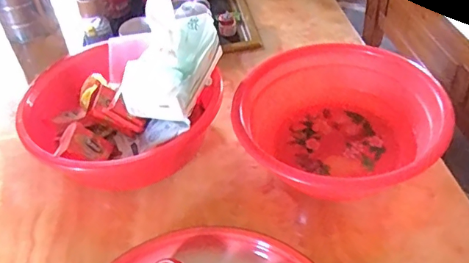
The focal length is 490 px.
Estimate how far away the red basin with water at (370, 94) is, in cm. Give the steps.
Edge pixels: (230, 120), (454, 120)
Physical size ≈ 33.6 cm
Size in pixels = 454 - 230 = 224 px
Distance from the camera = focal length * physical size / size in pixels = 490 * 33.6 / 224 = 73.5 cm
